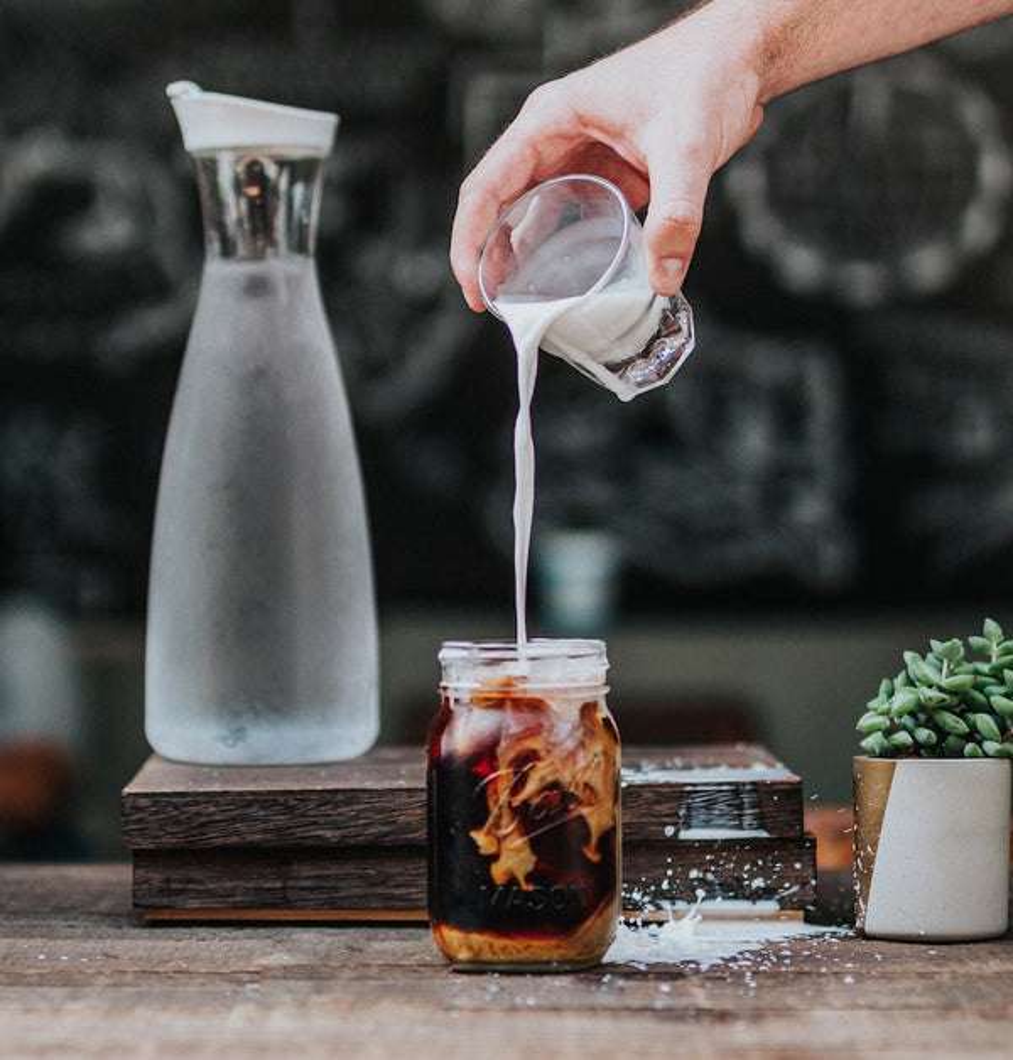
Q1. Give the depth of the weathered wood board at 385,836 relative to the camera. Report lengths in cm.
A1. 107.3 cm.

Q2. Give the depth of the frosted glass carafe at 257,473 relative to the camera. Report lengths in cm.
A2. 115.7 cm.

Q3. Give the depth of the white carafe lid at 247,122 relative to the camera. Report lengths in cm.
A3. 115.2 cm.

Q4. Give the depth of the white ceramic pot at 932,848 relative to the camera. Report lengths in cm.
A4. 101.6 cm.

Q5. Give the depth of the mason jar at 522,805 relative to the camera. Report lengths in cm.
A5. 96.4 cm.

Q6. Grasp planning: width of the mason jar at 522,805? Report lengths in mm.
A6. 73 mm.

